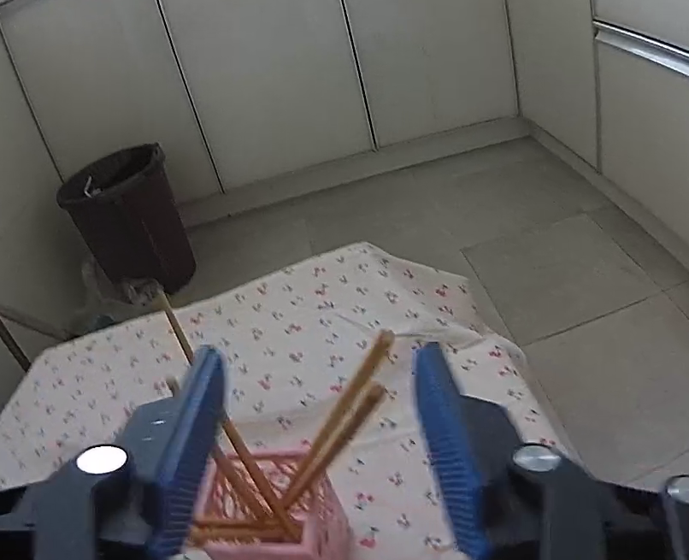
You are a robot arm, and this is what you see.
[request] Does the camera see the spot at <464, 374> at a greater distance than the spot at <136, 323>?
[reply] no
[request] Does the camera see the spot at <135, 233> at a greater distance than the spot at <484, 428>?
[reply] yes
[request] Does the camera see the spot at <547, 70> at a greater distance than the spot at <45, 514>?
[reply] yes
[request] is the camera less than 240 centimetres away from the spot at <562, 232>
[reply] yes
